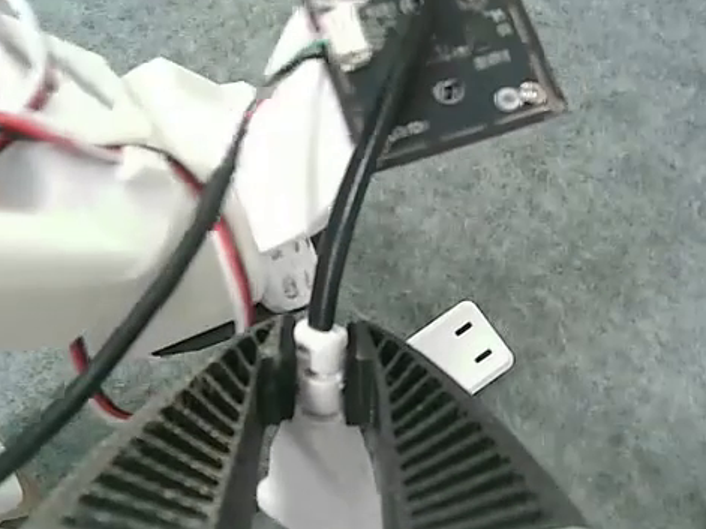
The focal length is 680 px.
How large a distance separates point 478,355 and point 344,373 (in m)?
0.16

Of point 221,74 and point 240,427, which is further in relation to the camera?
point 221,74

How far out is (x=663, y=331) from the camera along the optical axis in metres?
0.29

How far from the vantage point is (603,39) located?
34.5 cm

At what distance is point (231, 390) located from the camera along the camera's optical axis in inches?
4.39

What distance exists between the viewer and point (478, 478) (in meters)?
0.09

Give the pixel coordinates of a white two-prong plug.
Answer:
(320, 478)

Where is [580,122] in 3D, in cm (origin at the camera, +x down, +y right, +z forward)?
(-7.0, 11.1, 33.0)

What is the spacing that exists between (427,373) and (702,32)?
31.3cm

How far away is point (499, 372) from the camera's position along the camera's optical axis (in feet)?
0.92

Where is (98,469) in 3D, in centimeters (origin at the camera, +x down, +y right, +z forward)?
(2.6, -3.3, 8.9)

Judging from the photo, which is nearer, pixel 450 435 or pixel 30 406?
pixel 450 435

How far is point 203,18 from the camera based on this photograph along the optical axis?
1.127 ft

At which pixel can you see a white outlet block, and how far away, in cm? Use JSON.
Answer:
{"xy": [460, 345], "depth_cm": 28.0}

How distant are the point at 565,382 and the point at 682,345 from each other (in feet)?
0.17

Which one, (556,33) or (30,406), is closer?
(30,406)

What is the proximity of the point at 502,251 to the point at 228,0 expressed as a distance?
0.631 ft

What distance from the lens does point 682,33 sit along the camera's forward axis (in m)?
0.34

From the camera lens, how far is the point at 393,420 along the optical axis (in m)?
0.11
